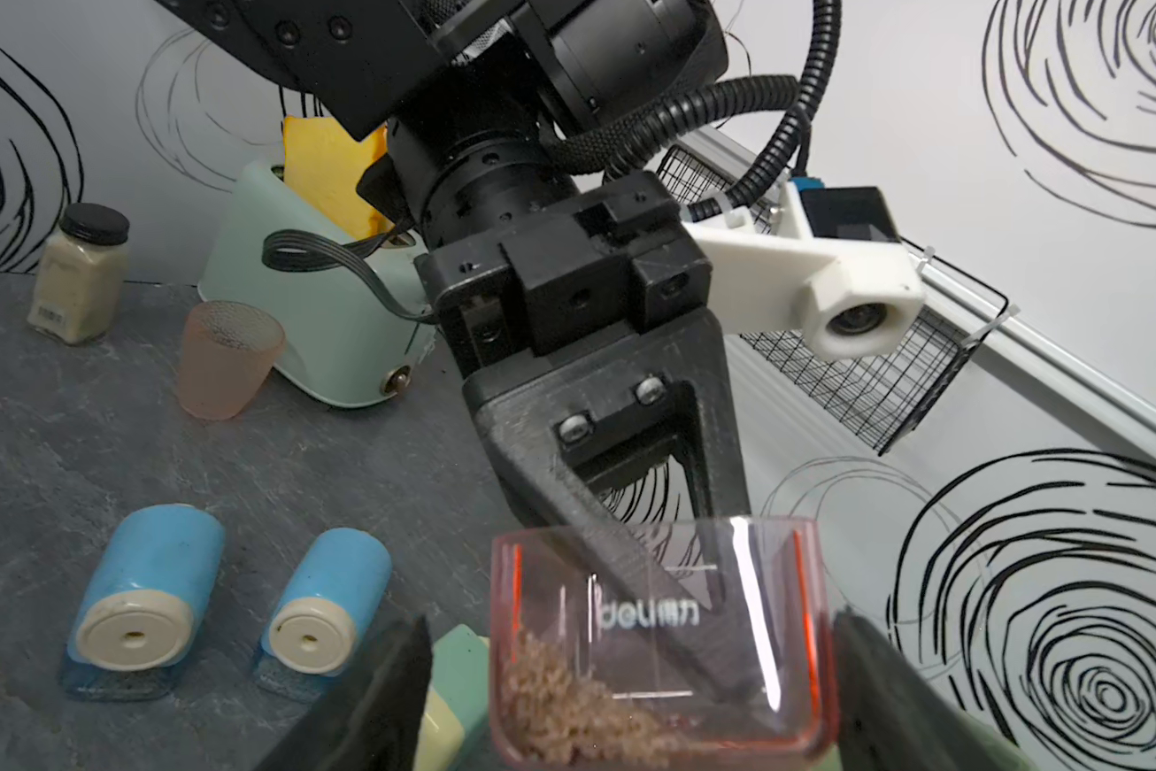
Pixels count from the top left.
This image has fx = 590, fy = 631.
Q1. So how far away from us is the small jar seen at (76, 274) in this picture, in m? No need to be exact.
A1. Its depth is about 0.48 m.

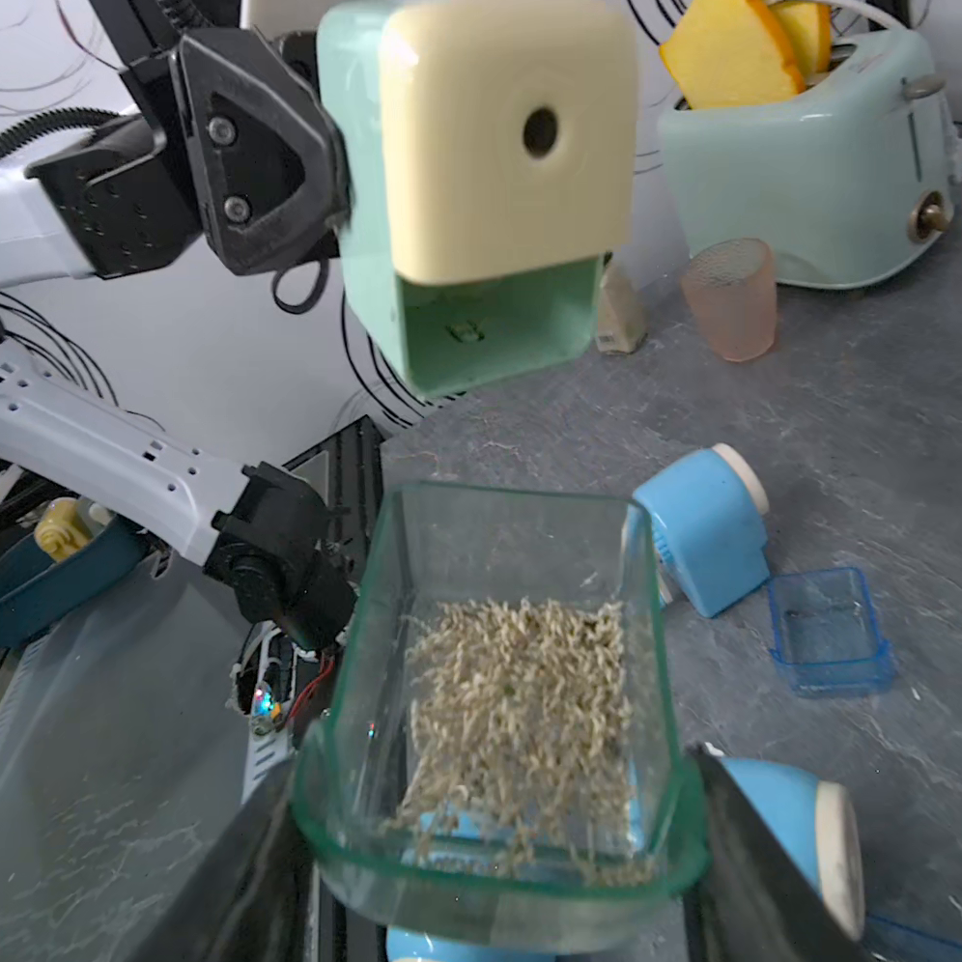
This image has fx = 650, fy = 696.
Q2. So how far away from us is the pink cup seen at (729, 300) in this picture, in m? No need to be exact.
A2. Its depth is about 0.53 m.

